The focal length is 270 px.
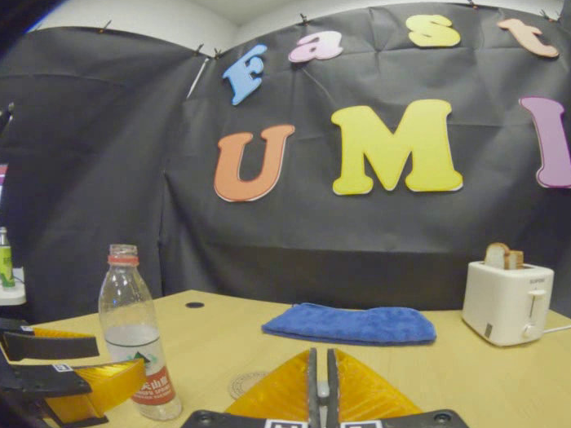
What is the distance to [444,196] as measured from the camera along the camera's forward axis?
2.038ft

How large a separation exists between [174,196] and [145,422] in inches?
42.56

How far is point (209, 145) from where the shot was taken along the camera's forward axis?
1130 mm

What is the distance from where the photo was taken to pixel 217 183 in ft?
3.471

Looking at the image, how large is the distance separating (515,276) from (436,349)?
214 mm

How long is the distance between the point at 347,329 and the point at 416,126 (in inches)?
25.45

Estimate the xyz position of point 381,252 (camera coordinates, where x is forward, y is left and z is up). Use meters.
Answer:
(0.696, -0.263, -0.114)

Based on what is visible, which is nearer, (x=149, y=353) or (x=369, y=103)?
(x=149, y=353)

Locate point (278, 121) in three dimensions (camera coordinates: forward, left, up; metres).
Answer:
(0.962, 0.033, 0.396)

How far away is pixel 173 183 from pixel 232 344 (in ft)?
2.968

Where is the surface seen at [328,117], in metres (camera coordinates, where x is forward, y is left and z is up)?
(0.850, -0.134, 0.374)

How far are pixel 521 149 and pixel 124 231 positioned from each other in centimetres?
143.3

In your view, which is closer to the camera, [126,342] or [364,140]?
[126,342]

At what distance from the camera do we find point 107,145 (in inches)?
36.79

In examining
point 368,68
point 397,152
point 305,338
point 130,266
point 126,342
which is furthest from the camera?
point 368,68

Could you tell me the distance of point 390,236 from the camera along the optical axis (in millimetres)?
690

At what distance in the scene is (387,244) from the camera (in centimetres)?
69.1

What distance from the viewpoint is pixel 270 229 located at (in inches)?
35.32

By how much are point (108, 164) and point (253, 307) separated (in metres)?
0.895

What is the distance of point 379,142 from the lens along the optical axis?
29.09 inches

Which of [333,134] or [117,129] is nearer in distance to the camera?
[333,134]

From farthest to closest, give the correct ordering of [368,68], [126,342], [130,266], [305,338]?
1. [368,68]
2. [305,338]
3. [130,266]
4. [126,342]

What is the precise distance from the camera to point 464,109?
0.603 meters
